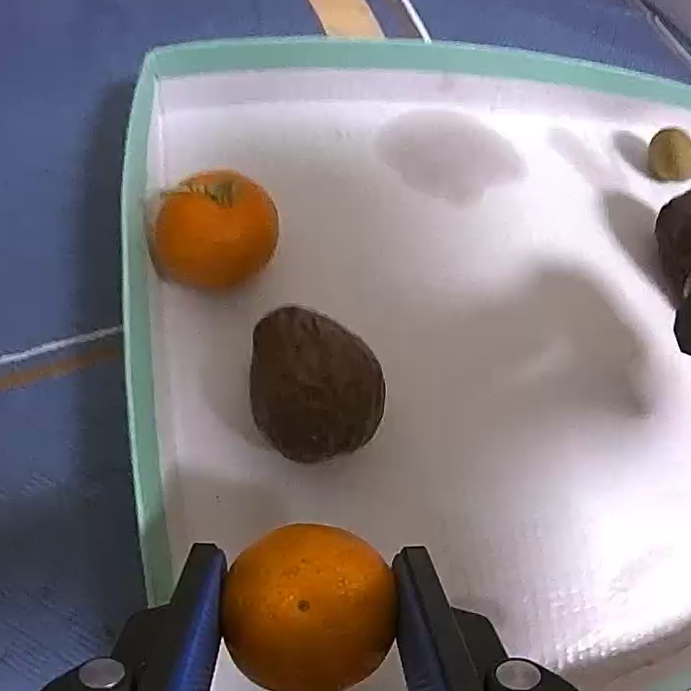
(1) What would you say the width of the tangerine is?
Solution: 37 mm.
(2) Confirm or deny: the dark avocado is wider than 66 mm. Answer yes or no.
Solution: No.
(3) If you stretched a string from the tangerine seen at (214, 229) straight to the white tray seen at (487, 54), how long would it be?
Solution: 138 mm.
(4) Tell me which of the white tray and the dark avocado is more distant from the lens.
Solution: The white tray.
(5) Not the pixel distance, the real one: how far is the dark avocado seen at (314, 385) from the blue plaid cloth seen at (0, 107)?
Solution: 178 mm.
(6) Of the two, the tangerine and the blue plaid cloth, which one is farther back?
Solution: The blue plaid cloth.
